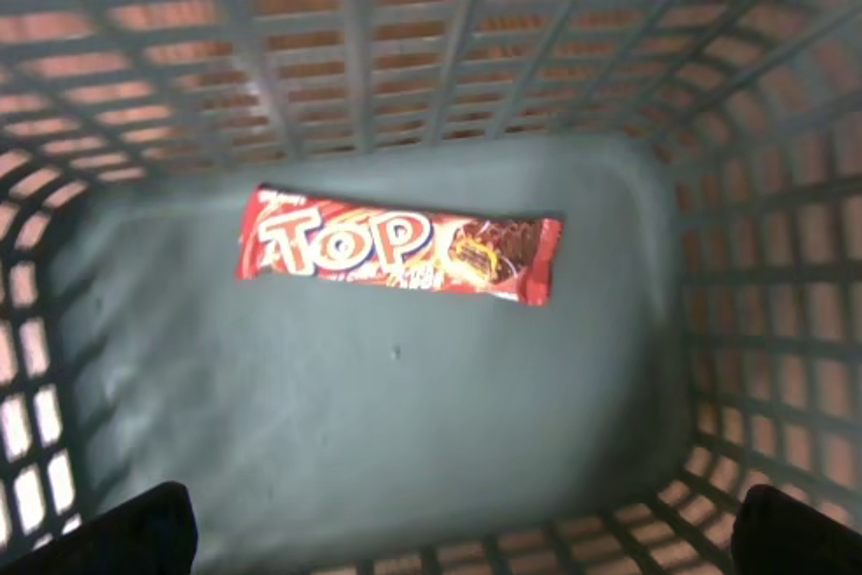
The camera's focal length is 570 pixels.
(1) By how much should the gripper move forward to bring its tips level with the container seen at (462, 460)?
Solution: 19.3 cm
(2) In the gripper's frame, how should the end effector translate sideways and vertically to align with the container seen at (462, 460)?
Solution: right: 0.1 cm, then down: 15.3 cm
